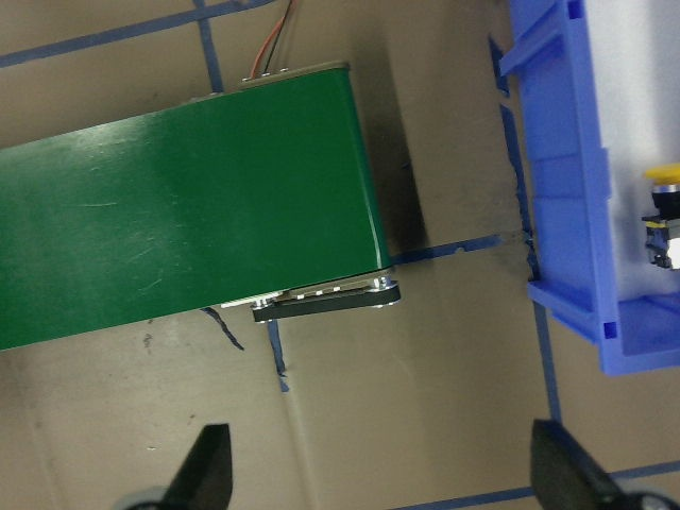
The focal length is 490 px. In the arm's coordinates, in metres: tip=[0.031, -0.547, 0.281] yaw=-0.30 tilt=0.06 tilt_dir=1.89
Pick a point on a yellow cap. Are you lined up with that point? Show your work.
Yellow cap: at (660, 174)
Where the gripper would land: (368, 299)
Error right in the image ≈ 0.222 m
Error up in the image ≈ 0.100 m
Image right, in the arm's axes = (cos(yaw), sin(yaw)) = (cos(-0.30), sin(-0.30)) = (0.955, -0.296)
Image up, in the arm's axes = (-sin(yaw), cos(yaw)) = (0.296, 0.955)
Move = error right × image right + error up × image up = 0.222 × (0.955, -0.296) + 0.100 × (0.296, 0.955) = (0.242, 0.030) m
Target = tip + move = (0.031, -0.547) + (0.242, 0.030) = (0.273, -0.517) m
Length of the move = √(0.242² + 0.030²) = 0.244 m
Lined up (within 0.02 m)? 0.244 ≥ 0.02, so no
